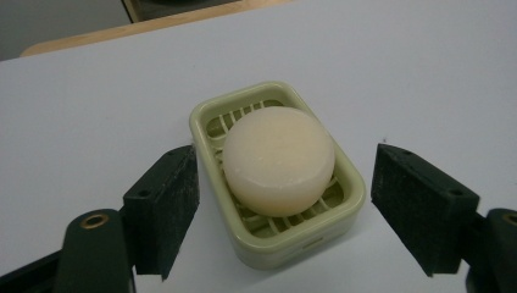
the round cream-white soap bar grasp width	6 cm
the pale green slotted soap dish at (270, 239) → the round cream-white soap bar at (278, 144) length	5 cm
